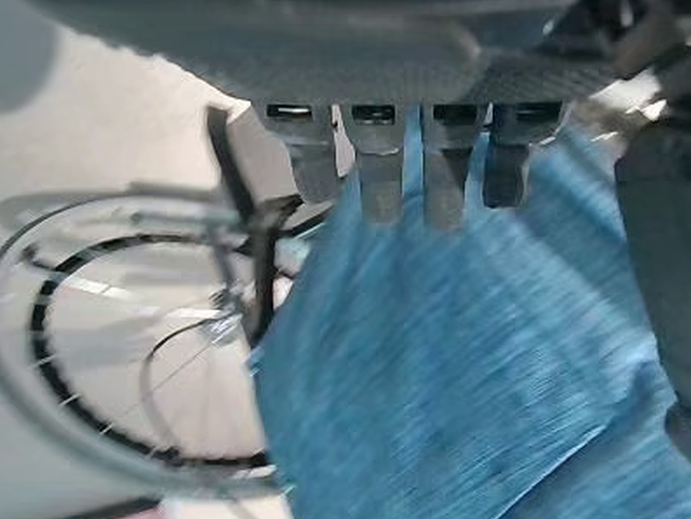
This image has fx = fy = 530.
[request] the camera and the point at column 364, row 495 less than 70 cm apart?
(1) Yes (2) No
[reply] (1)
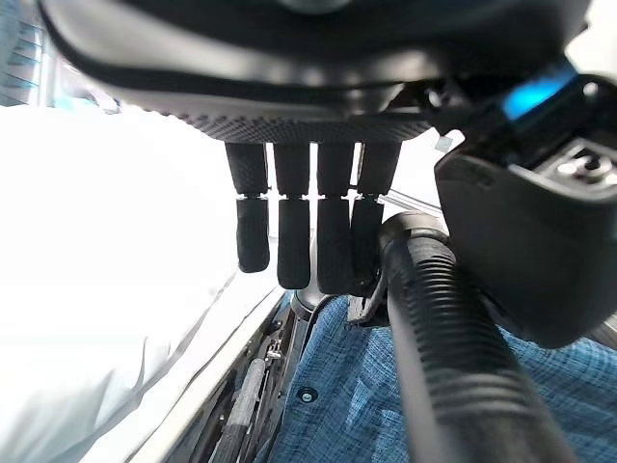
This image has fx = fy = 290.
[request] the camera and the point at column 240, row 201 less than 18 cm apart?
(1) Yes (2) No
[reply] (1)
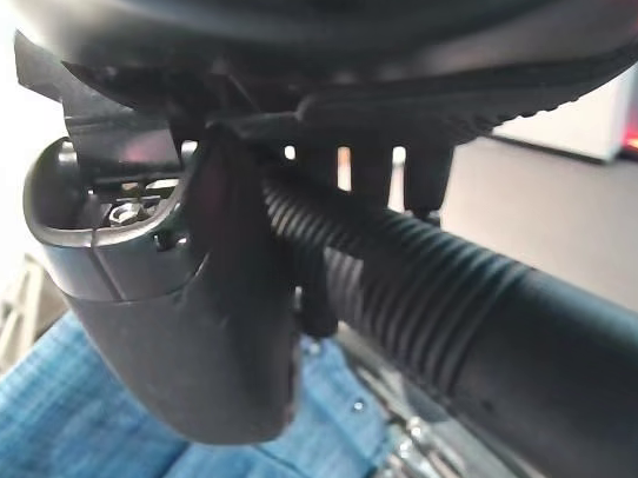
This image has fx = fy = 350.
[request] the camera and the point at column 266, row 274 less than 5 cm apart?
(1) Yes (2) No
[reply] (2)
